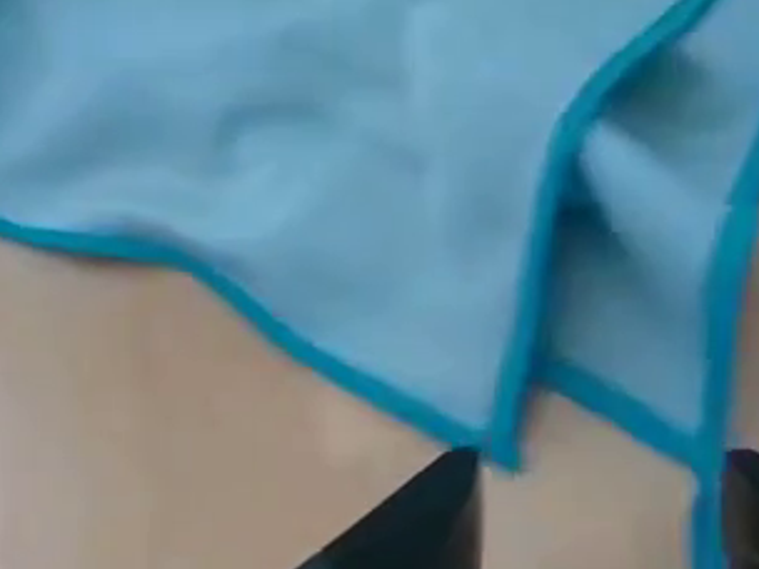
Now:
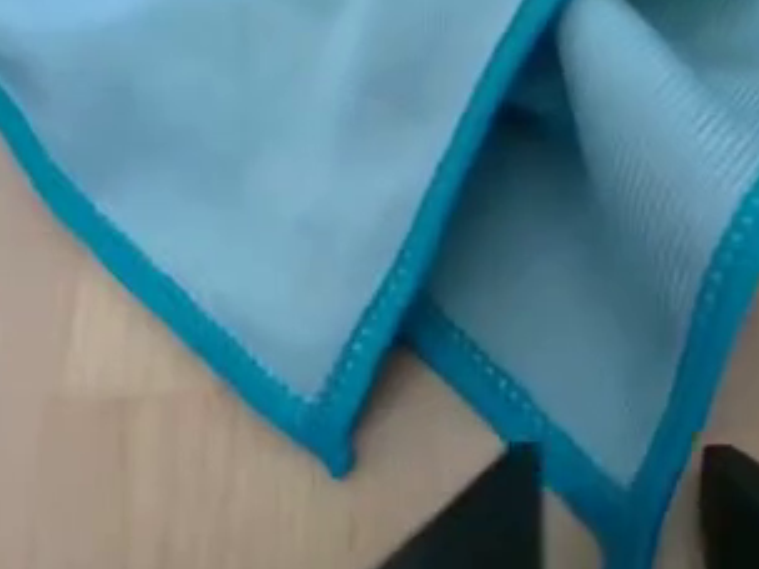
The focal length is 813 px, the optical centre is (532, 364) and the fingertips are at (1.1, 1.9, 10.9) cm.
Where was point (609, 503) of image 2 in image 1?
[688, 449]
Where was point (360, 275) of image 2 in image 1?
[494, 341]
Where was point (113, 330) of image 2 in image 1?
[346, 415]
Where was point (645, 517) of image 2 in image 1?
[709, 453]
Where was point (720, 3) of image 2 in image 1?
[689, 81]
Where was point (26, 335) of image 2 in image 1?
[292, 432]
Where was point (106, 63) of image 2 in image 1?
[291, 244]
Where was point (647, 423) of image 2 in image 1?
[697, 394]
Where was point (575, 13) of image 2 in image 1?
[587, 147]
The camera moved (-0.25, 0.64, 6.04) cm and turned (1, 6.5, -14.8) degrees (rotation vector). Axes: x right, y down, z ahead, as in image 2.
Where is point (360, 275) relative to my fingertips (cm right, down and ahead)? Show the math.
Same point in image 1: (494, 341)
Lens distortion: small
With the camera's turn undone = (494, 341) rotated by (-1, -6.5, 14.8) degrees = (407, 334)
Parallax in y = 334 - 275 = 59 px
Pixels from centre = 334 - 364 = -30 px
Depth = (focal length * move down - pixels from centre * move ahead) / parallax = (813 * 0.64 - (-30) * 6.04) / 59 = (520.32 - (-181.2)) / 59 = 701.52 / 59 = 11.9 cm
Right of the camera = (x - centre x) * depth / focal length = (360 - 532) * 11.9 / 813 = -2.5 cm
Down from the camera = (y - centre y) * depth / focal length = (275 - 364) * 11.9 / 813 = -1.3 cm
From the fingertips = (right, down, depth) - fingertips = (-2.5, -1.3, 11.9) - (1.1, 1.9, 10.9) = (-3.6, -3.2, 1.0) cm
Between the fingers? no
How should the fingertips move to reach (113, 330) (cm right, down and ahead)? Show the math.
Same point in image 1: (346, 415)
Lens distortion: small
With the camera's turn undone = (346, 415) rotated by (-1, -6.5, 14.8) degrees = (238, 368)
Parallax in x = 238 - 113 = 125 px
Pixels from centre = 238 - 532 = -294 px
Depth = (focal length * move right - pixels from centre * move ahead) / parallax = (813 * (-0.25) - (-294) * 6.04) / 125 = (-203.25 - (-1775.76)) / 125 = 1572.51 / 125 = 12.6 cm
Right of the camera = (x - centre x) * depth / focal length = (113 - 532) * 12.6 / 813 = -6.5 cm
Down from the camera = (y - centre y) * depth / focal length = (330 - 364) * 12.6 / 813 = -0.5 cm
From the fingertips = (right, down, depth) - fingertips = (-6.5, -0.5, 12.6) - (1.1, 1.9, 10.9) = (-7.6, -2.4, 1.7) cm
Between the fingers? no
